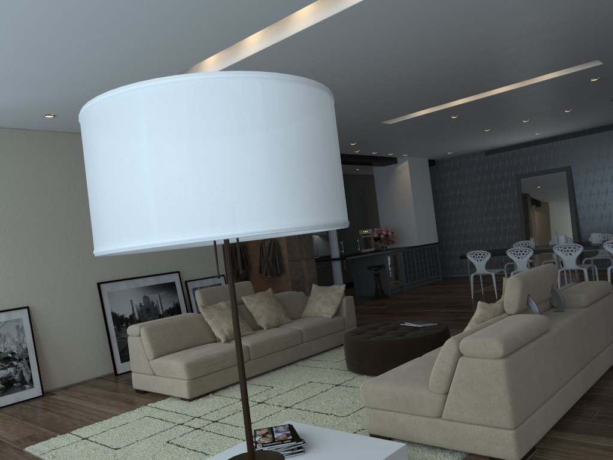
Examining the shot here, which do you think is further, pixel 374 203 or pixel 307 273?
pixel 374 203

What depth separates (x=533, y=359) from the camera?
3.07 m

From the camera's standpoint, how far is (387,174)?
12622mm

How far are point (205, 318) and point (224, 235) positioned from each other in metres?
4.65

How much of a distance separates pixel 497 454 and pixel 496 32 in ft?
11.8

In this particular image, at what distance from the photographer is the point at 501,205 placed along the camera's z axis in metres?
12.7

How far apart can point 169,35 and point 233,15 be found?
549 mm

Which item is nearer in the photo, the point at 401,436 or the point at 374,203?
the point at 401,436

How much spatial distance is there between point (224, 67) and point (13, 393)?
4.02 meters

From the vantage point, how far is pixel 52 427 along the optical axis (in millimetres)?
4585

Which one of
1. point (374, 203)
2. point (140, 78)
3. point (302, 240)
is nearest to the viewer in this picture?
point (140, 78)

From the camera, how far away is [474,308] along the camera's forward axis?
26.8 feet

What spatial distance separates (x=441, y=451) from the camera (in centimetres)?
311

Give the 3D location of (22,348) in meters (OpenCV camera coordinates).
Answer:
(-3.08, 1.28, 5.75)

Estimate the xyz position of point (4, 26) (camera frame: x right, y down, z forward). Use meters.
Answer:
(-2.02, -1.36, 3.55)

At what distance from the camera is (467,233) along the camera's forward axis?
13290mm

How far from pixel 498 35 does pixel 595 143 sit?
25.3 ft

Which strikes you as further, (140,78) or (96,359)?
(96,359)

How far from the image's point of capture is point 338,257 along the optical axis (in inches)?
419

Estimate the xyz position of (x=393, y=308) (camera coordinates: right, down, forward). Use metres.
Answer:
(1.50, 1.36, 9.19)

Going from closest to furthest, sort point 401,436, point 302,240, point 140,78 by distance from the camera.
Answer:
point 401,436
point 140,78
point 302,240

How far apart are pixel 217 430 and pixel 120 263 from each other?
3.51 metres

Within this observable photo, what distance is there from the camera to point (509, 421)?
2.80m
